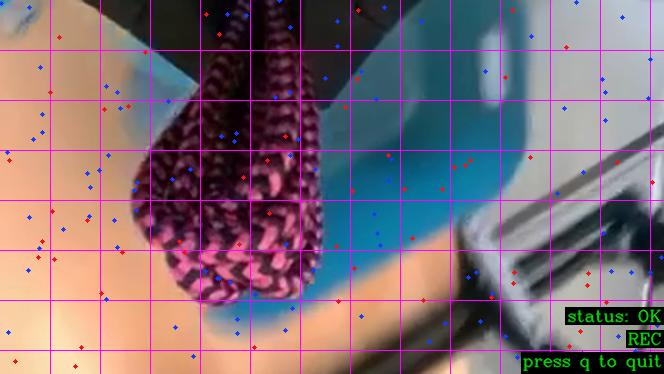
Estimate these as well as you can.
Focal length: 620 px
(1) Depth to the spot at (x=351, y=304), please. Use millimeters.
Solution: Roughly 623 millimetres
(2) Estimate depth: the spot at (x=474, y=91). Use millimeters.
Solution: Roughly 479 millimetres
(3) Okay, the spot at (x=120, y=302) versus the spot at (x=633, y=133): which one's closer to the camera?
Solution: The spot at (x=120, y=302)
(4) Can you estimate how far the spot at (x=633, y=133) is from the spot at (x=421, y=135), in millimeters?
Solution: Roughly 2122 millimetres
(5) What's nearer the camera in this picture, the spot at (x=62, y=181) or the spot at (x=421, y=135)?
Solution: The spot at (x=62, y=181)
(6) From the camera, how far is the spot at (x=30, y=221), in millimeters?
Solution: Roughly 418 millimetres
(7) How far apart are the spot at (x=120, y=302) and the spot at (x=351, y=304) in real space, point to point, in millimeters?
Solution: Roughly 234 millimetres
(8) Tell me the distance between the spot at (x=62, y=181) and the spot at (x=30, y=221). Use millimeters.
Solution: Roughly 35 millimetres
